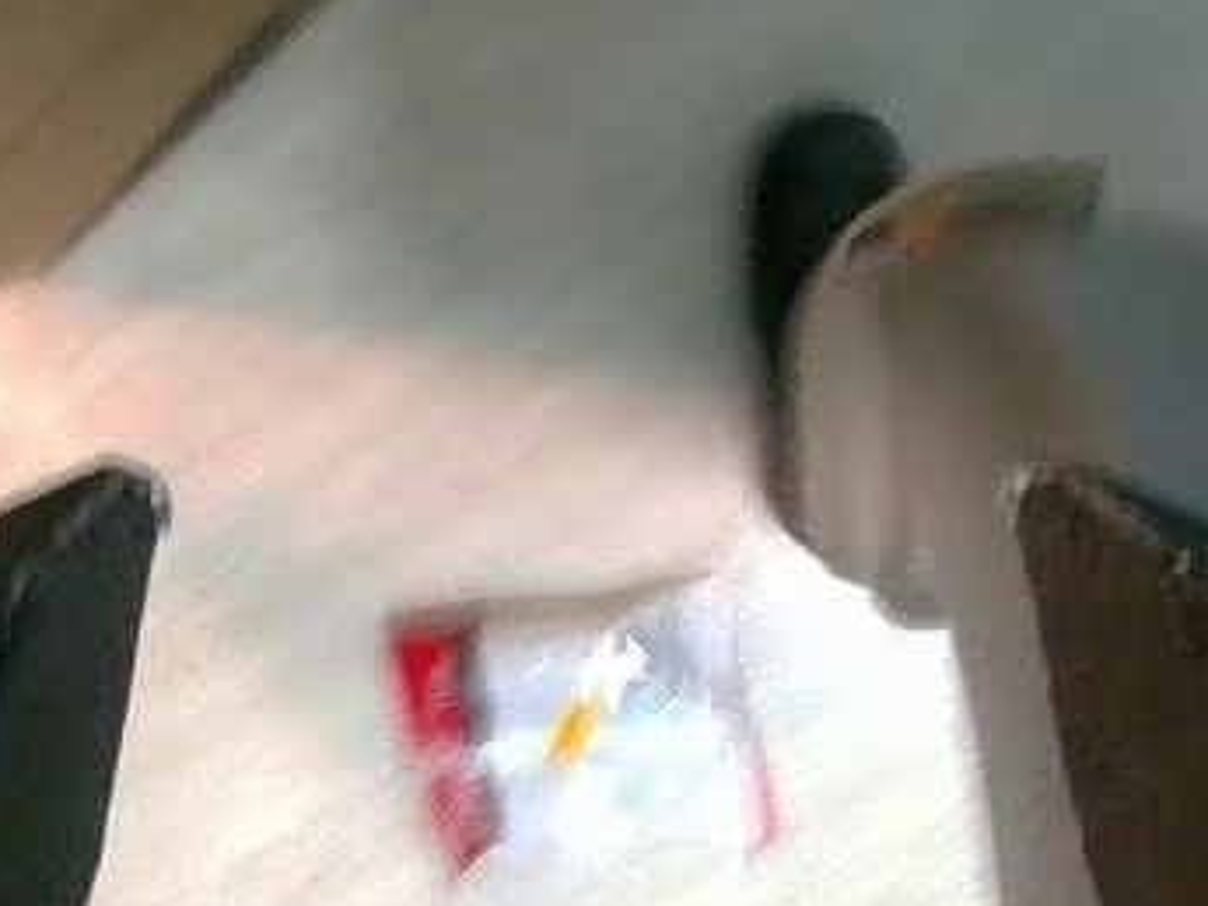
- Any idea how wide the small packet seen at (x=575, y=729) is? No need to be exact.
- It measures about 15 centimeters.
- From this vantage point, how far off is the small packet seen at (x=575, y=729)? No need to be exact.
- The camera is 63 centimeters from the small packet seen at (x=575, y=729).
